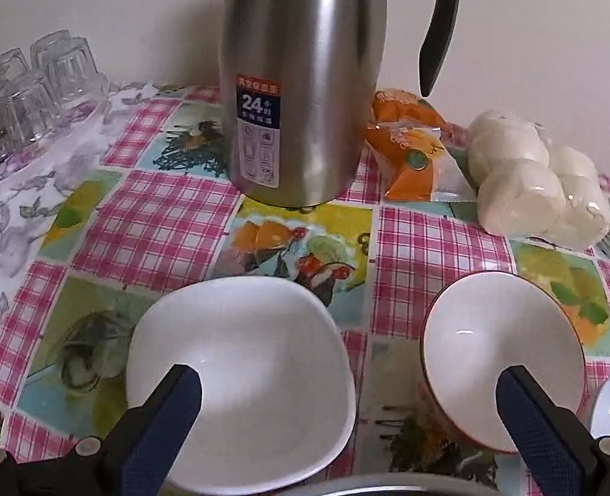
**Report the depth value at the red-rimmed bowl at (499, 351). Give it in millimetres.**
236 mm

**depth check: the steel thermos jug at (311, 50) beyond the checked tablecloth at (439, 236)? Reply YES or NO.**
NO

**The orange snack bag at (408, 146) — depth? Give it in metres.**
0.308 m

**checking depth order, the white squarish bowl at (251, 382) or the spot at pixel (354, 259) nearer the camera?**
The white squarish bowl at (251, 382)

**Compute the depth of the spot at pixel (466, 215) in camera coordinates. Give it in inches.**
12.8 in

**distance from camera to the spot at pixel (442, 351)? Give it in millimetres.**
239 mm

